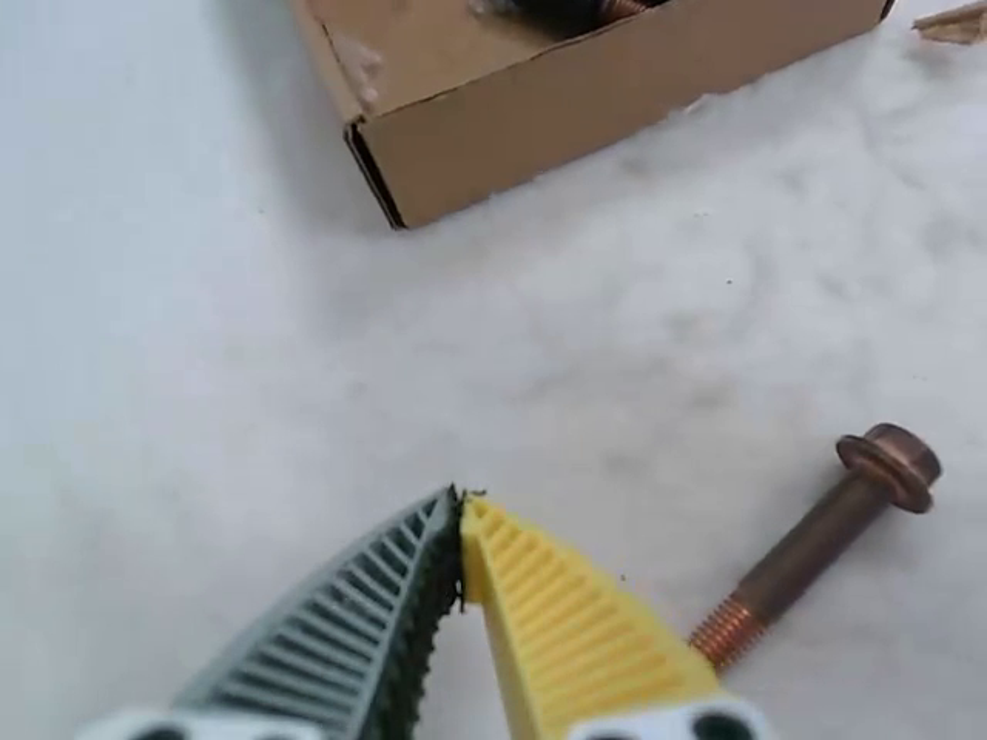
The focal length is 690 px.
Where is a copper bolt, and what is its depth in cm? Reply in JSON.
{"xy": [816, 535], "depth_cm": 15.1}
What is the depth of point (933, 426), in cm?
16.2
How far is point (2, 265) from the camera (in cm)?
23.6
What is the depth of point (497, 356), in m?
0.189
